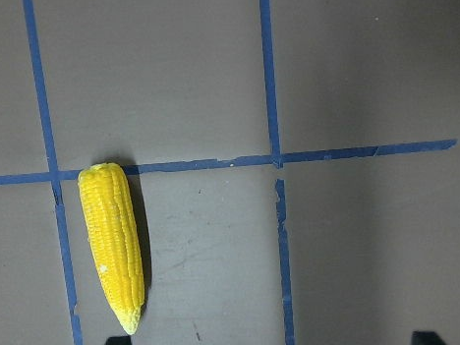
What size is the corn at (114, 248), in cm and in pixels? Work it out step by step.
True size ≈ 18.9 cm
Edge pixels: (98, 164), (132, 333)
Apparent size = √((132 − 98)² + (333 − 164)²) = 172 px
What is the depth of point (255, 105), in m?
0.48
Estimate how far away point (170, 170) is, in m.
0.49
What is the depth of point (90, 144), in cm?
49.4
